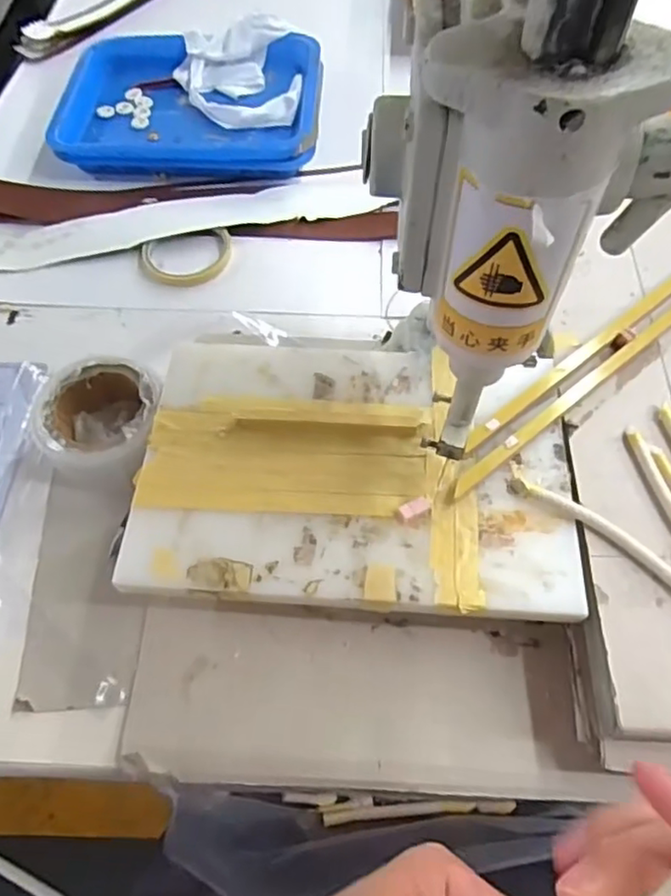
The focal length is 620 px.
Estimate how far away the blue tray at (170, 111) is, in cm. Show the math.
Endpoints: (53, 111), (320, 111)
Actual size ~ 30.3 cm
Apparent size = 320 - 53 = 267 px
Distance from the camera = focal length * actual size / apparent size = 620 * 30.3 / 267 = 70.4 cm
